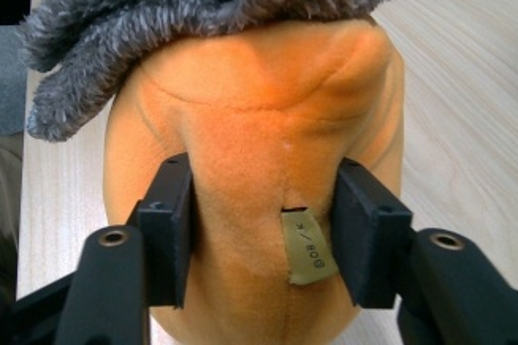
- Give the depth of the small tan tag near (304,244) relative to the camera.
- 80 mm
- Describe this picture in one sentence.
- Two black gripper fingers are on either side of a soft orange plush item with fuzzy grey trim and a small tan tag, on a pale wood-grain surface.
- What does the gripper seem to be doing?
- It seems to be grasping a soft stuffed item.
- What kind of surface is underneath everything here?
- A light wood-grain surface
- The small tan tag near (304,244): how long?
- 17 mm
